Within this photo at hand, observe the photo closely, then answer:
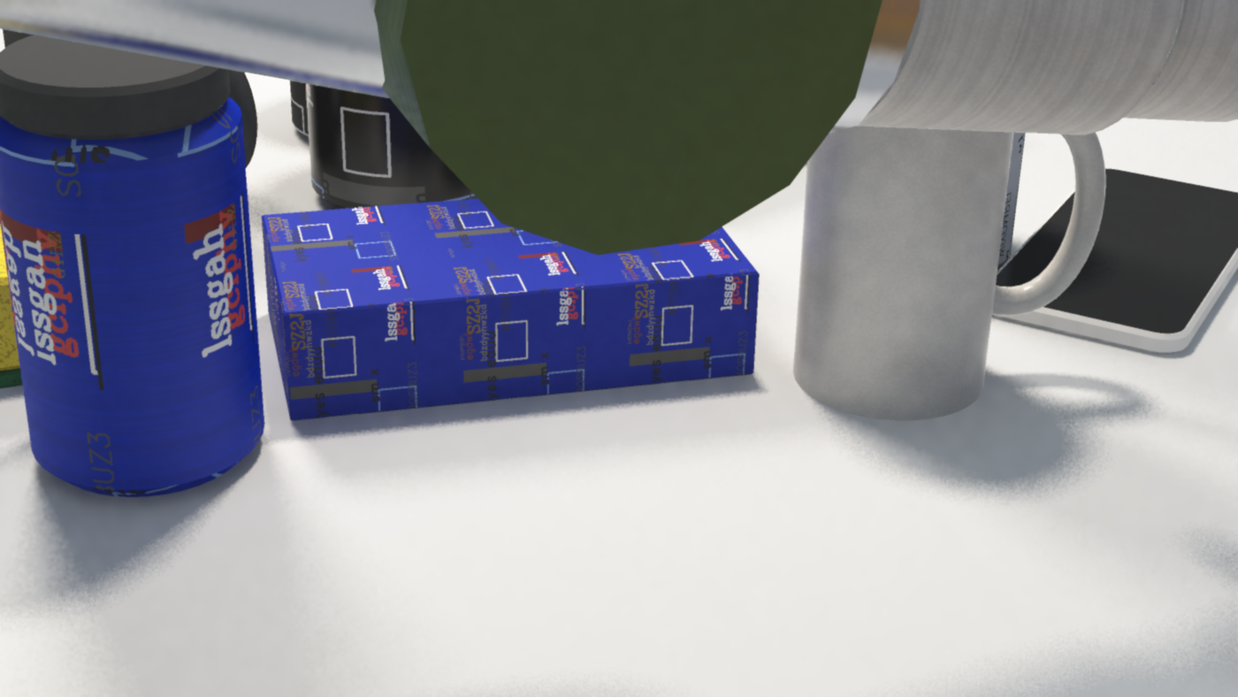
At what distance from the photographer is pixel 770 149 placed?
0.39 meters

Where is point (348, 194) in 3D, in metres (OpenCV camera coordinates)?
(-0.110, -0.063, 0.756)

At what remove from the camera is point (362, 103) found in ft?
2.41

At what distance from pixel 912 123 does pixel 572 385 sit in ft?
0.70

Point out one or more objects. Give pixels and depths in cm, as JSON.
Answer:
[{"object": "phone", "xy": [1137, 264], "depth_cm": 71.8}, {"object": "box", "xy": [490, 310], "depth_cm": 60.9}]

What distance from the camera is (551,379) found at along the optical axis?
62.6 centimetres

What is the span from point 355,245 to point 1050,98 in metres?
0.28

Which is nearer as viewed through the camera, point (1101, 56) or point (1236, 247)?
point (1101, 56)

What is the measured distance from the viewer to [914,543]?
54.9 cm

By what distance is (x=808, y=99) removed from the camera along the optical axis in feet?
1.27

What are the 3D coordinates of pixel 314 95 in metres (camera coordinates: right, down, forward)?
(-0.123, -0.102, 0.752)

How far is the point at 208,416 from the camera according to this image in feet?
1.83

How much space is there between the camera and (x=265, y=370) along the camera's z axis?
2.105 ft

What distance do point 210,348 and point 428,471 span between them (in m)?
0.08

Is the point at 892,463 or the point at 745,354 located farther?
the point at 745,354

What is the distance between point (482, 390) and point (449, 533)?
0.08 m

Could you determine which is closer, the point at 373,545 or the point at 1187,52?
the point at 1187,52

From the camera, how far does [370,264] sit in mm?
627
